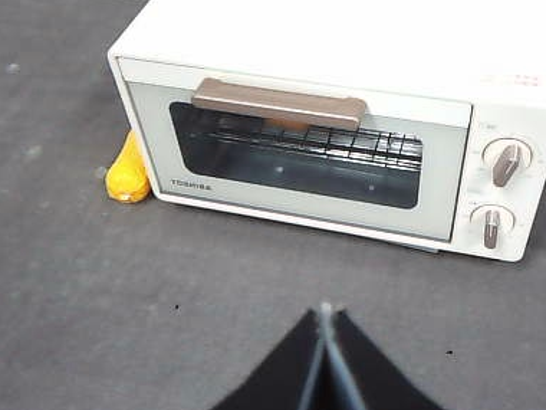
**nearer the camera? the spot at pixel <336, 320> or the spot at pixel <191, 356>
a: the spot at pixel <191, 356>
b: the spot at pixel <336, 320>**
b

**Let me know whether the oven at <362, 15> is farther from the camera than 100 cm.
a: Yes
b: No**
b

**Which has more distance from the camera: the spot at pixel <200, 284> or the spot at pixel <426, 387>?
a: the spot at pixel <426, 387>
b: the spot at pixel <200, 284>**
b

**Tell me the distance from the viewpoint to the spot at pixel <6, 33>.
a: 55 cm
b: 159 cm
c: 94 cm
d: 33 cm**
c

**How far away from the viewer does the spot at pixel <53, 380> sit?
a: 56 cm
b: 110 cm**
a

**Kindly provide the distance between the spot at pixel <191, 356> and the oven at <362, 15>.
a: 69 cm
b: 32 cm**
b

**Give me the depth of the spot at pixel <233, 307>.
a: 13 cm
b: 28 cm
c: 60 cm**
c

